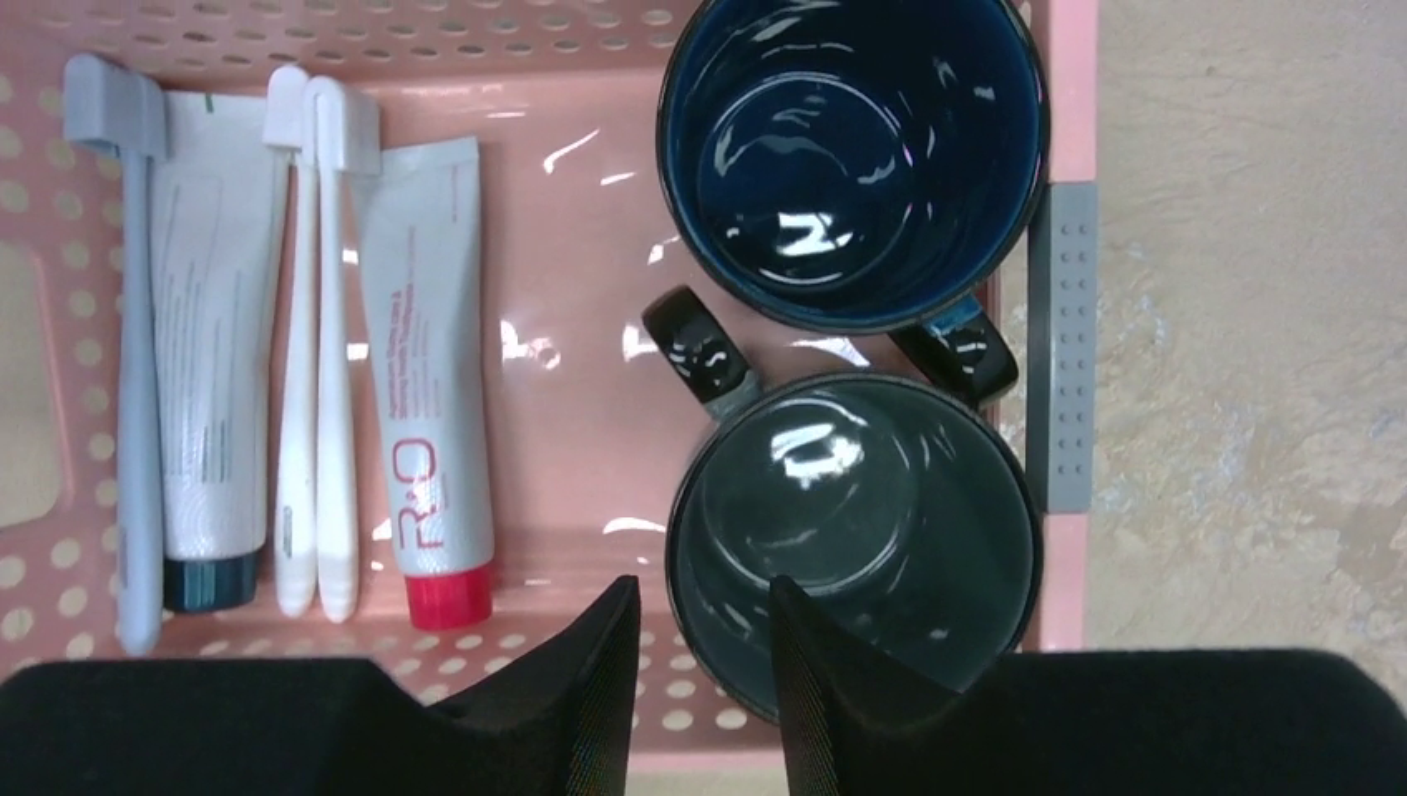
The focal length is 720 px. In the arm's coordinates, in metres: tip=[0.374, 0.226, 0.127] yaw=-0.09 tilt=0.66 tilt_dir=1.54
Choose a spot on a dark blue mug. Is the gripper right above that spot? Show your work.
Dark blue mug: at (851, 133)
Going straight down, the gripper lands at: (710, 548)
Gap right in the picture ≈ 0.044 m
Gap up in the picture ≈ 0.118 m
Picture right, in the arm's axes = (cos(yaw), sin(yaw)) = (cos(-0.09), sin(-0.09)) = (0.996, -0.090)
Picture up, in the arm's axes = (-sin(yaw), cos(yaw)) = (0.090, 0.996)
Move = gap right × picture right + gap up × picture up = 0.044 × (0.996, -0.090) + 0.118 × (0.090, 0.996) = (0.054, 0.114) m
New position = tip + move = (0.374, 0.226) + (0.054, 0.114) = (0.428, 0.340) m
Length of the move = √(0.054² + 0.114²) = 0.126 m
Lined up (within 0.02 m)? 0.126 ≥ 0.02, so no
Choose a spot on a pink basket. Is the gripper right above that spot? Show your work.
Pink basket: at (530, 73)
Going straight down, the gripper lands at: (710, 548)
Gap right in the picture ≈ -0.063 m
Gap up in the picture ≈ 0.140 m
Picture right, in the arm's axes = (cos(yaw), sin(yaw)) = (cos(-0.09), sin(-0.09)) = (0.996, -0.090)
Picture up, in the arm's axes = (-sin(yaw), cos(yaw)) = (0.090, 0.996)
Move = gap right × picture right + gap up × picture up = -0.063 × (0.996, -0.090) + 0.140 × (0.090, 0.996) = (-0.050, 0.145) m
New position = tip + move = (0.374, 0.226) + (-0.050, 0.145) = (0.324, 0.371) m
Length of the move = √((-0.050)² + 0.145²) = 0.153 m
Lined up (within 0.02 m)? 0.153 ≥ 0.02, so no
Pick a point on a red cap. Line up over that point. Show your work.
Red cap: at (452, 597)
Going straight down, the gripper lands at: (710, 548)
Gap right in the picture ≈ -0.087 m
Gap up in the picture ≈ -0.033 m
Picture right, in the arm's axes = (cos(yaw), sin(yaw)) = (cos(-0.09), sin(-0.09)) = (0.996, -0.090)
Picture up, in the arm's axes = (-sin(yaw), cos(yaw)) = (0.090, 0.996)
Move = gap right × picture right + gap up × picture up = -0.087 × (0.996, -0.090) + (-0.033) × (0.090, 0.996) = (-0.090, -0.025) m
New position = tip + move = (0.374, 0.226) + (-0.090, -0.025) = (0.284, 0.201) m
Length of the move = √((-0.090)² + (-0.025)²) = 0.093 m
Lined up to begin with (within 0.02 m)? 0.093 ≥ 0.02, so no
